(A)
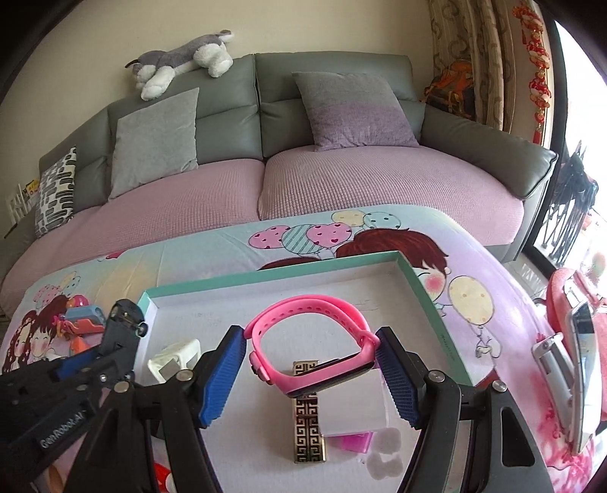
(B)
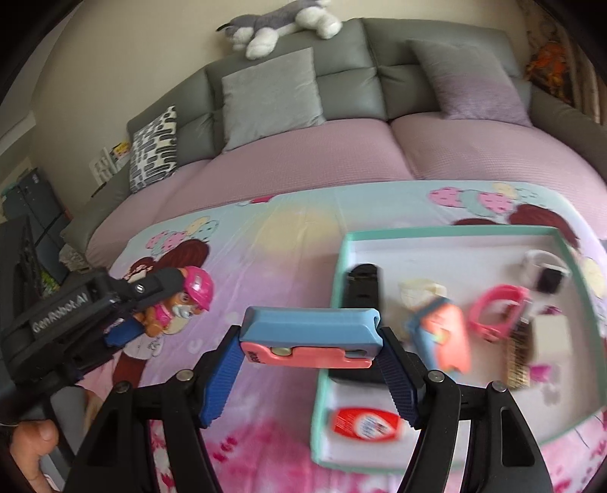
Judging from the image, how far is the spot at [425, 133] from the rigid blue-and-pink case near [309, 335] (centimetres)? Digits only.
65.5
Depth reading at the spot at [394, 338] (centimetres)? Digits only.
10.0
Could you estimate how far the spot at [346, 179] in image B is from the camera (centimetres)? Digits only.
42.9
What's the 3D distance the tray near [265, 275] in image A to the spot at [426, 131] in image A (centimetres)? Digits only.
104.5
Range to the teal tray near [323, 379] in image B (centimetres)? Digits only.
16.6
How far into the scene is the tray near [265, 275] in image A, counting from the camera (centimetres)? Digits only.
23.3
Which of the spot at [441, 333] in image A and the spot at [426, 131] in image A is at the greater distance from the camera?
spot at [426, 131] in image A
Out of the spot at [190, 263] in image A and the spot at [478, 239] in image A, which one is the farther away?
spot at [478, 239] in image A
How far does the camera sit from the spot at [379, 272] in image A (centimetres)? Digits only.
24.3
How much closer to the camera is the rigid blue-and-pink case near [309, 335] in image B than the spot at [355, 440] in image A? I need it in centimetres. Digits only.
2.4
